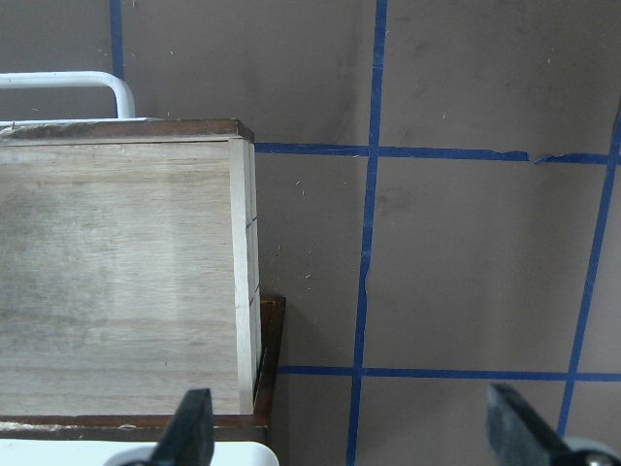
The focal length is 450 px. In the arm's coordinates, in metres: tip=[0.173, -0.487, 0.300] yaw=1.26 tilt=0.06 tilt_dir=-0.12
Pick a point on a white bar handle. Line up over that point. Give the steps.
White bar handle: pixel (54, 78)
Spot straight below the gripper: (322, 241)
Error right in the picture ≈ -0.173 m
Error up in the picture ≈ 0.140 m
Picture right, in the arm's axes = (cos(yaw), sin(yaw)) = (cos(1.26), sin(1.26)) = (0.306, 0.952)
Picture up, in the arm's axes = (-sin(yaw), cos(yaw)) = (-0.952, 0.306)
Move = error right × picture right + error up × picture up = -0.173 × (0.306, 0.952) + 0.140 × (-0.952, 0.306) = (-0.186, -0.122) m
Target = tip + move = (0.173, -0.487) + (-0.186, -0.122) = (-0.013, -0.609) m
Length of the move = √((-0.186)² + (-0.122)²) = 0.222 m
Lined up to begin with (within 0.02 m)? 0.222 ≥ 0.02, so no
